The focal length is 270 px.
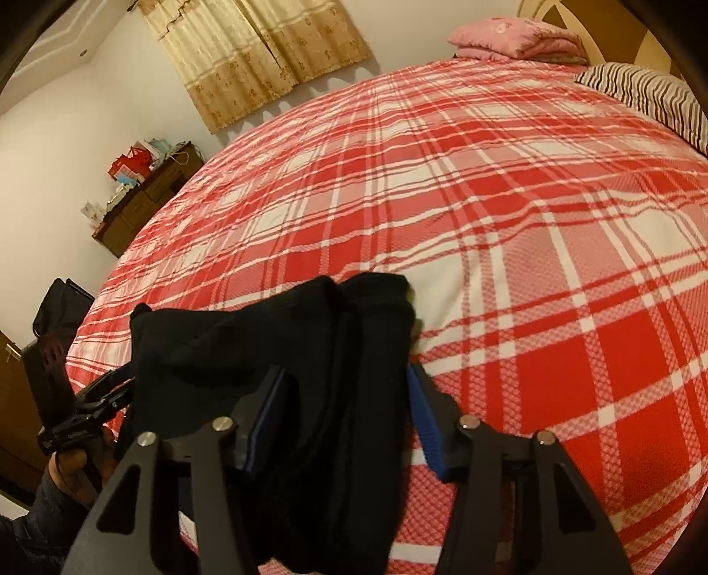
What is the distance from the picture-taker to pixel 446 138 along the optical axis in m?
0.27

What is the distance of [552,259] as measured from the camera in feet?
0.35

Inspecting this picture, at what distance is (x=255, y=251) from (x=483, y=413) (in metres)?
0.26

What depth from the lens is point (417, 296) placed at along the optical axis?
140 millimetres

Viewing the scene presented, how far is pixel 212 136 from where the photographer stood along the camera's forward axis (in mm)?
2011

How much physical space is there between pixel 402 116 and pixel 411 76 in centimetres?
55.5

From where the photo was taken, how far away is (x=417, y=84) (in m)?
0.54

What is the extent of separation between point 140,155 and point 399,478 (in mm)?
2958

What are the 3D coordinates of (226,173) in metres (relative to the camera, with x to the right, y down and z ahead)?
(-0.328, -0.357, 0.640)

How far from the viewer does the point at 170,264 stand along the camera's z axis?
1.320 feet

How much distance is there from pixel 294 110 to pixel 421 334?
1.36 metres

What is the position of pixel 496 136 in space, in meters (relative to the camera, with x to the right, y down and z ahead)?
(0.177, -0.194, 0.236)

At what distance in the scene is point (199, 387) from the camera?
0.457ft

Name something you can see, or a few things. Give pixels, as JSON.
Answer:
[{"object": "pink folded blanket", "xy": [513, 40]}, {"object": "striped pillow", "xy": [651, 97]}]

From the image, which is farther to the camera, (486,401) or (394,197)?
(394,197)

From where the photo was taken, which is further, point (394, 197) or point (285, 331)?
point (394, 197)

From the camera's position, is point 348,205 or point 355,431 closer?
point 355,431

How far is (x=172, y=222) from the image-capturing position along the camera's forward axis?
605 mm
